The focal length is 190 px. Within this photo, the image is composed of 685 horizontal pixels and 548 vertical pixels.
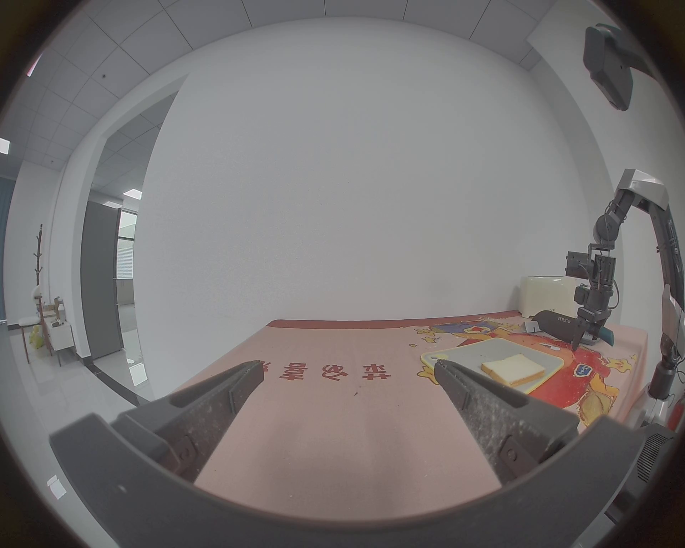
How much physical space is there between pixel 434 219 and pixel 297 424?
73.2cm

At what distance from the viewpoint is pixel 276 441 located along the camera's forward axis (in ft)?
0.48

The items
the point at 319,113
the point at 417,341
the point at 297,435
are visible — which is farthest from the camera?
the point at 319,113

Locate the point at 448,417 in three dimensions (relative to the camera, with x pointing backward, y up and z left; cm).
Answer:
(-17.2, -17.4, -12.8)

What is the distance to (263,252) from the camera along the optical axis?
2.137 feet

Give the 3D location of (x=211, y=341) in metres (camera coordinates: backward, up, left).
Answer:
(-0.646, -0.279, 0.538)

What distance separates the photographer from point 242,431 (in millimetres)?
152

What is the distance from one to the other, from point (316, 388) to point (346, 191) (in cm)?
62.9

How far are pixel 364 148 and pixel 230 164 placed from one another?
558mm

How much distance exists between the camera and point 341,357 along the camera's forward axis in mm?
363

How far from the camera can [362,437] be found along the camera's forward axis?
15.8 centimetres

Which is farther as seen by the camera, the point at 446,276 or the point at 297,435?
the point at 446,276

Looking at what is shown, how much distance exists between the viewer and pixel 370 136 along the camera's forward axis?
25.69 inches

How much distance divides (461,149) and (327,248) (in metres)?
0.75

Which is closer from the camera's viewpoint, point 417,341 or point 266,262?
point 417,341

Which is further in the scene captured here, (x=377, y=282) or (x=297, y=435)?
(x=377, y=282)

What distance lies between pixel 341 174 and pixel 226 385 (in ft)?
2.39

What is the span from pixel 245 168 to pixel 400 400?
34.37 inches

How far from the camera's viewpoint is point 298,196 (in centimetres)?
65.5

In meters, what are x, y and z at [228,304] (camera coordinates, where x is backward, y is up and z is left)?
(-0.647, -0.120, 0.439)

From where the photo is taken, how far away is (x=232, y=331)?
0.65 m

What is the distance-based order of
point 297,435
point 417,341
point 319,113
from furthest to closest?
point 319,113, point 417,341, point 297,435

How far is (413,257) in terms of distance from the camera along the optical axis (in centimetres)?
65.2
